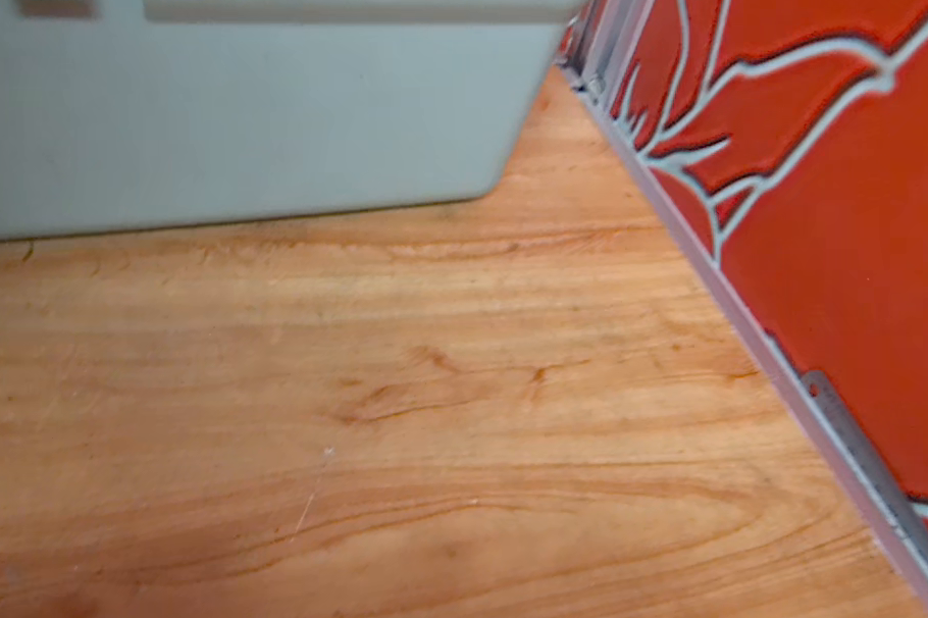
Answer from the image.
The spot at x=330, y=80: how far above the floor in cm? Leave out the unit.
6.7
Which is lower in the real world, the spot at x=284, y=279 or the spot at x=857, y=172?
spot at x=284, y=279
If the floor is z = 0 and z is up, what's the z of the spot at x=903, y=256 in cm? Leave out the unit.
3.3
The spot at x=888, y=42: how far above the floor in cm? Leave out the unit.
9.1
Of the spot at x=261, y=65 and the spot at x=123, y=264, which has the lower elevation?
spot at x=123, y=264
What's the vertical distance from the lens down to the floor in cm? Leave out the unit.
18.8
